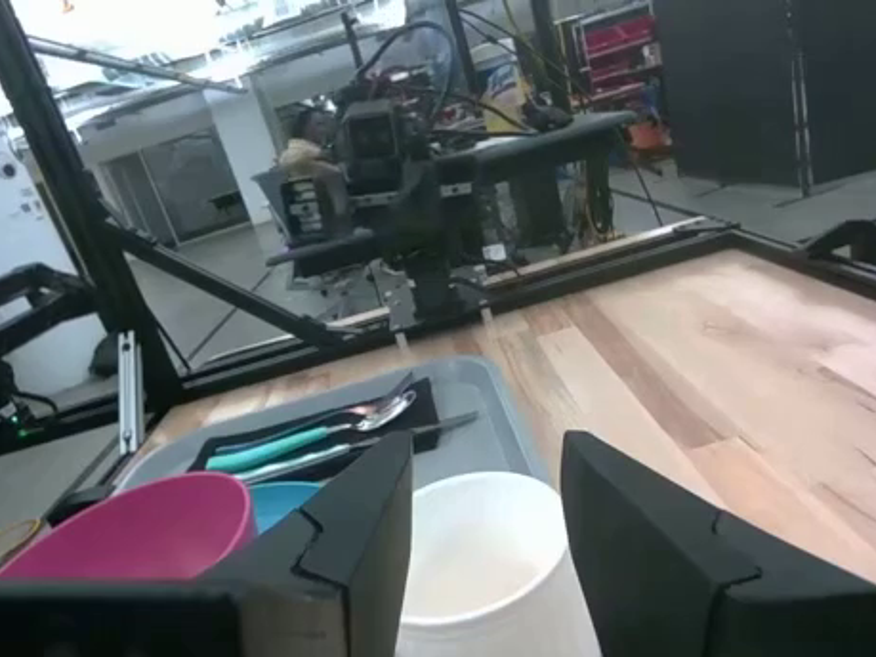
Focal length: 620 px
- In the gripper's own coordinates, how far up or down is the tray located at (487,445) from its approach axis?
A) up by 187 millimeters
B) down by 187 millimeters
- B
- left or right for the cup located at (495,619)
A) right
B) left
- A
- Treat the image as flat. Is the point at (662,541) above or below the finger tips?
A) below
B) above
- A
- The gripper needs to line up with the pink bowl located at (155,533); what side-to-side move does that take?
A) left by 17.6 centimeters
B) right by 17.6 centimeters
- A
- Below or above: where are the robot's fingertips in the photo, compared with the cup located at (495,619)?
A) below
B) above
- B
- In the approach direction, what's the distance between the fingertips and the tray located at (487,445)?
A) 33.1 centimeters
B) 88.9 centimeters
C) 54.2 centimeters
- A
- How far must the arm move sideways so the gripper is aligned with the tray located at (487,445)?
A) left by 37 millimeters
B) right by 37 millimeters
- B
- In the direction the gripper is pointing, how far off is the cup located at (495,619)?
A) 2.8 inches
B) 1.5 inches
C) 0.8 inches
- A
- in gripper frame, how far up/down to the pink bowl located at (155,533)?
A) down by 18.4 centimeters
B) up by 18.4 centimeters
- A
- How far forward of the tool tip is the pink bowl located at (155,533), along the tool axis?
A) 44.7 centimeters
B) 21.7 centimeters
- B
